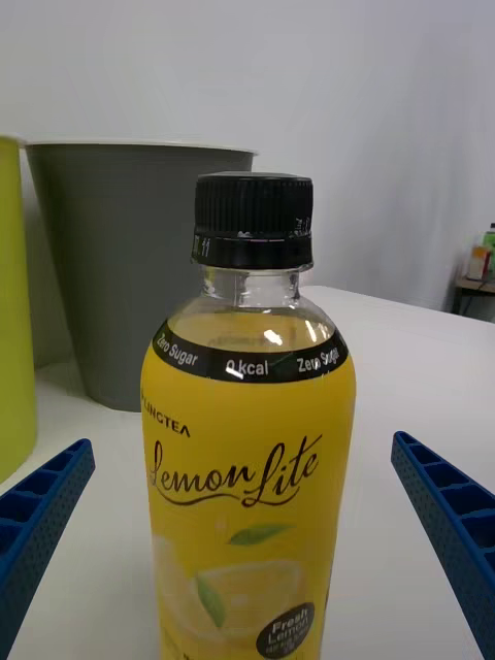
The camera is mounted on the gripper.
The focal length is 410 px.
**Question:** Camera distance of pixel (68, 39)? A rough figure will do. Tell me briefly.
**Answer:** Depth: 0.40 meters.

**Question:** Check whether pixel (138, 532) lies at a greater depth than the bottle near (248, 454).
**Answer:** yes

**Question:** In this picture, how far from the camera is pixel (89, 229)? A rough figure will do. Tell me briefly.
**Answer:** 0.31 meters.

